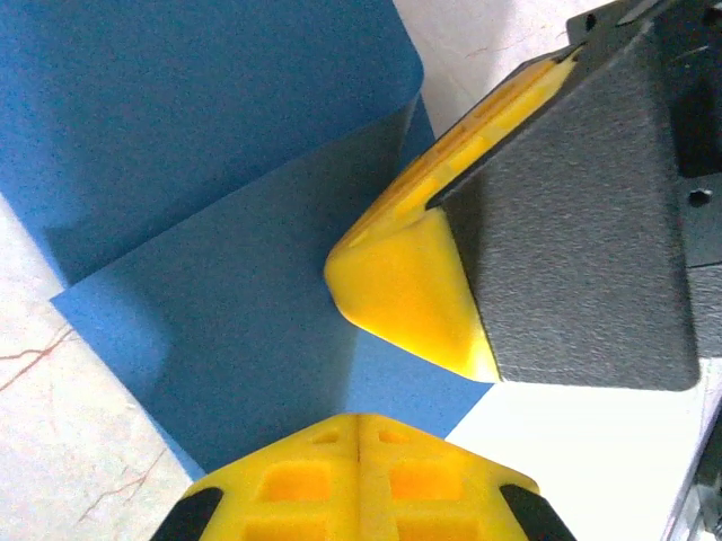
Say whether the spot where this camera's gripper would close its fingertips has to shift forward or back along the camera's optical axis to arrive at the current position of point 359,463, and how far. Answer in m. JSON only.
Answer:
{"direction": "back", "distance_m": 0.023}

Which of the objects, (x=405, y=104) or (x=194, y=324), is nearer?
(x=194, y=324)

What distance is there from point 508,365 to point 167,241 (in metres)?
0.07

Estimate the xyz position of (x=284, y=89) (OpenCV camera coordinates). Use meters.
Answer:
(-0.015, -0.039, 0.095)

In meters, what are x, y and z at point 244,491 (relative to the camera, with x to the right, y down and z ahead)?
(-0.016, 0.031, 0.063)

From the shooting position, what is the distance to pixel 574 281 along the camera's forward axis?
0.229 feet

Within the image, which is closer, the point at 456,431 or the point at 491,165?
the point at 491,165

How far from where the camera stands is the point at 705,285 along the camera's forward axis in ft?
0.24

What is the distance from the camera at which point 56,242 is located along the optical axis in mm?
71

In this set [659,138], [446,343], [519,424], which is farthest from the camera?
[519,424]

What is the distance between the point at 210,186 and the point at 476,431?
0.11 metres

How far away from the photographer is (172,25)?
0.08m

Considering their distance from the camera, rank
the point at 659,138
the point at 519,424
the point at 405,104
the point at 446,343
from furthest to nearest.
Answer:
the point at 519,424 → the point at 405,104 → the point at 446,343 → the point at 659,138

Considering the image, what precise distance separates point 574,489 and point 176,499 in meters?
0.17

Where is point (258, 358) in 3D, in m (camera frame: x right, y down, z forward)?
(-0.020, 0.018, 0.094)

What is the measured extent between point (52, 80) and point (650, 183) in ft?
0.30

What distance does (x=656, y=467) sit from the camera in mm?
238

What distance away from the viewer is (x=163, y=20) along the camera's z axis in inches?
3.12

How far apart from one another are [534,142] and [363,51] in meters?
0.06

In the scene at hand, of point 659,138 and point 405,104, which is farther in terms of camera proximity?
point 405,104

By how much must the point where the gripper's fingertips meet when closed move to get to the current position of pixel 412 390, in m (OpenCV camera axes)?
(0.015, -0.003, 0.029)

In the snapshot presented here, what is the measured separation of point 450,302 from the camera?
0.246ft

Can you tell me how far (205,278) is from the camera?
8.6cm

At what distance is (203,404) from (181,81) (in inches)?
2.44

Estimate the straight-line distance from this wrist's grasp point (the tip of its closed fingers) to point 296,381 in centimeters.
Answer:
1.9

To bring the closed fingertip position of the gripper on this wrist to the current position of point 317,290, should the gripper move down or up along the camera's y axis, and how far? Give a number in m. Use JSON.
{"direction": "up", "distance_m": 0.031}

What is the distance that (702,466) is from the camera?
0.28 m
